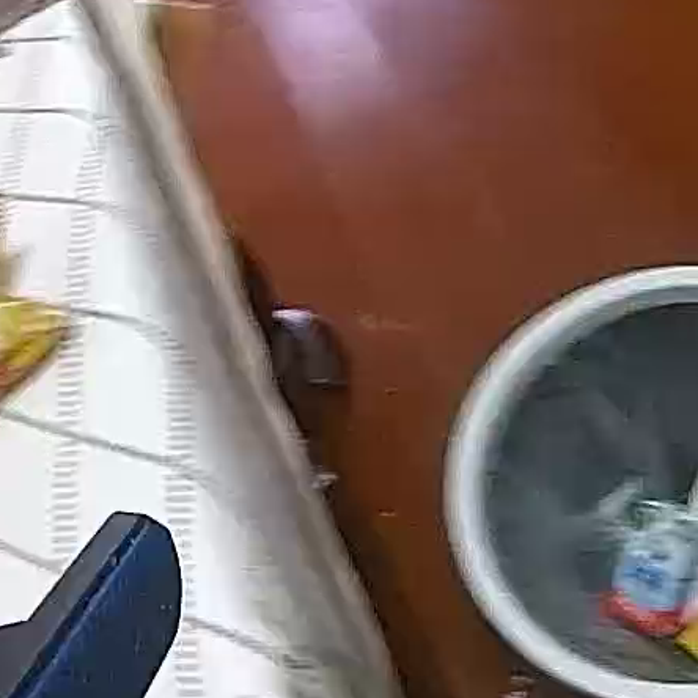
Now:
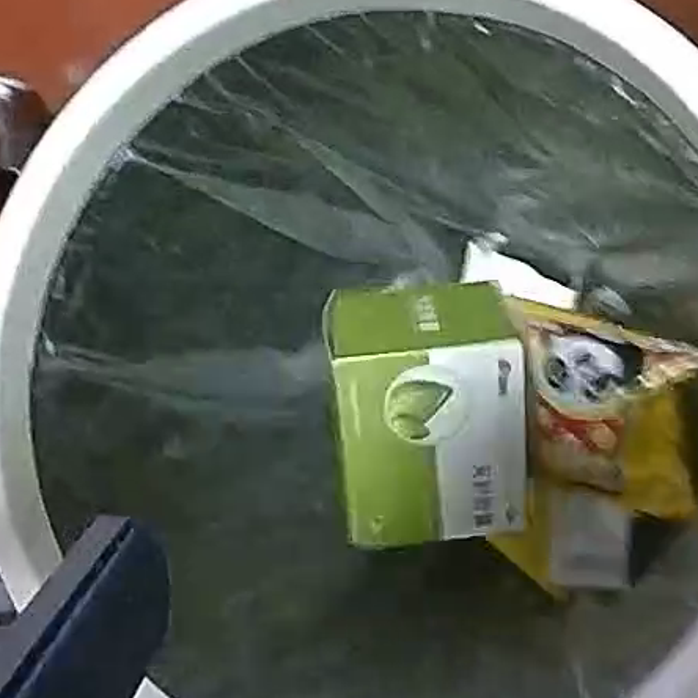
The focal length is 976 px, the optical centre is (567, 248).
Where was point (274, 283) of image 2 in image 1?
[579, 456]
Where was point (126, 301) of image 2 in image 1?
[523, 442]
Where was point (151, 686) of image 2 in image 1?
[548, 638]
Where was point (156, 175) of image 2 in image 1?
[558, 373]
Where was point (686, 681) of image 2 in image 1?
out of view
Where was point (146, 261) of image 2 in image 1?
[537, 422]
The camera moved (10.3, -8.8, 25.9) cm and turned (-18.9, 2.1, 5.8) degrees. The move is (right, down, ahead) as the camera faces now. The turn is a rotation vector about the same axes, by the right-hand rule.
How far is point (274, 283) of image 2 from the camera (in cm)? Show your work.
In image 1: (579, 456)
Lens distortion: too large to triangulate
Estimated depth: about 37.2 cm
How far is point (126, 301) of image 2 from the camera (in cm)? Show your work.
In image 1: (523, 442)
Lens distortion: too large to triangulate
Estimated depth: about 30.1 cm
